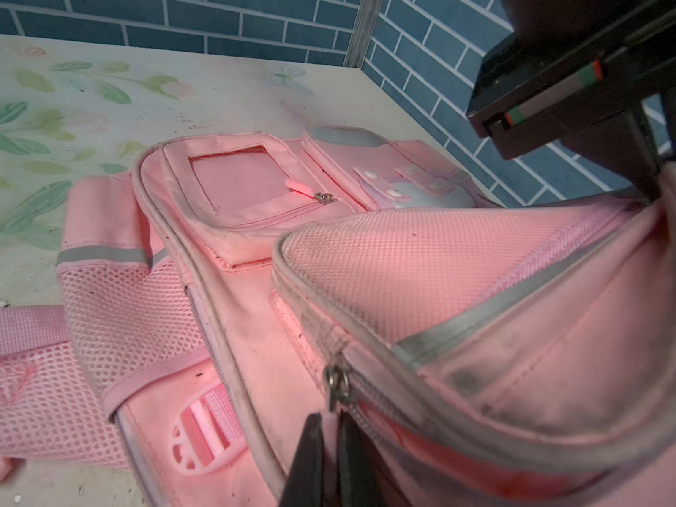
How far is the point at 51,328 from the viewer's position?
0.517ft

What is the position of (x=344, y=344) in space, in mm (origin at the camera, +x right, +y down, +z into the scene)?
(2, 27, 89)

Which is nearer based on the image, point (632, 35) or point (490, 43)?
point (632, 35)

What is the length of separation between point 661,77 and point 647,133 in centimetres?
2.9

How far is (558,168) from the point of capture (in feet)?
1.484

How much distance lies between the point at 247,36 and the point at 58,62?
0.319 metres

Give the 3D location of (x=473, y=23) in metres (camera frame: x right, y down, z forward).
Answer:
(0.225, -0.358, 0.502)

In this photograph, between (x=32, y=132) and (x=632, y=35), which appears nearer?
(x=632, y=35)

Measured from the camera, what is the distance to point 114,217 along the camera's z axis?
7.60 inches

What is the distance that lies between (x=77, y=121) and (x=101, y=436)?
1.017 feet

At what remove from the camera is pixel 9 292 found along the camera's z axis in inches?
7.12

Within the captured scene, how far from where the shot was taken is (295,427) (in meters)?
0.093

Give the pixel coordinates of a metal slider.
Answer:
[335,379]

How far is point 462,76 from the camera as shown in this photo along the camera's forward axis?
53.5 centimetres

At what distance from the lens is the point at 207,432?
120 mm

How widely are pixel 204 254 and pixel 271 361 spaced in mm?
78

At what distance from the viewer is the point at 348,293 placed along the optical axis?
11.3 cm

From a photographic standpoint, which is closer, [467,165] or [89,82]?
[89,82]
